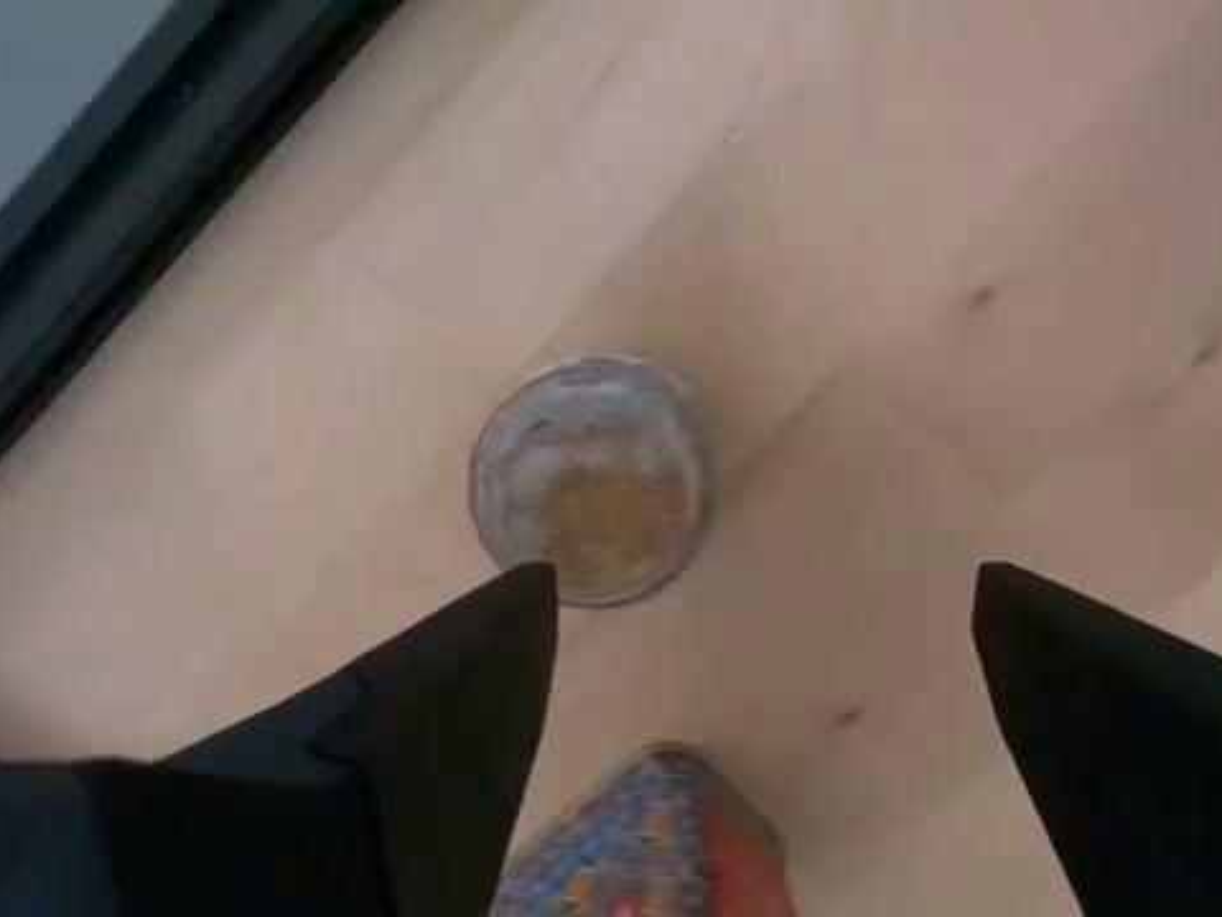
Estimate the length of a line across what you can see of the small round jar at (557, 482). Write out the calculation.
Real size ≈ 3.6 cm
Edges: (469, 482), (709, 482)
Apparent size = 709 - 469 = 240 px
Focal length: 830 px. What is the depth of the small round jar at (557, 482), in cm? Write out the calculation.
Distance = focal length · real size / apparent size = 830 · 3.6 / 240 = 12.4 cm
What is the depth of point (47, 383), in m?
0.166
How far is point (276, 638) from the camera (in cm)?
18.0
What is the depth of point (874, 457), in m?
0.176
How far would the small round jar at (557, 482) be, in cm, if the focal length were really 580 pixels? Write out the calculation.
Distance = focal length · real size / apparent size = 580 · 3.6 / 240 = 8.7 cm
